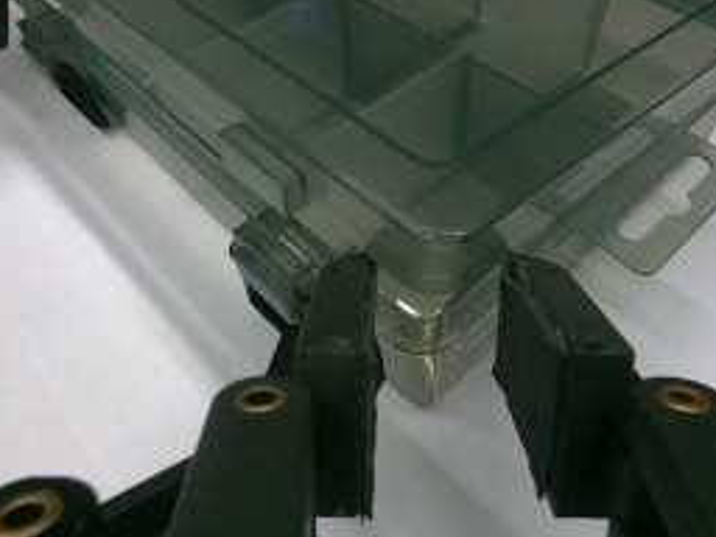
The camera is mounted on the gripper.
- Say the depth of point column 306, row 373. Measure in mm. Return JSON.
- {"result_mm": 72}
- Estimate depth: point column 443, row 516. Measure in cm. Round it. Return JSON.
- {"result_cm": 13}
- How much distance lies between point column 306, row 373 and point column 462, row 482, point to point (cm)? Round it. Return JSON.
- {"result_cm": 7}
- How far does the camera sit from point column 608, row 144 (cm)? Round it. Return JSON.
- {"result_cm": 10}
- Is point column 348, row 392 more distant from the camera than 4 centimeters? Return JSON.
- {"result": true}
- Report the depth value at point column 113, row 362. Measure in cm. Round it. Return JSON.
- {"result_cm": 15}
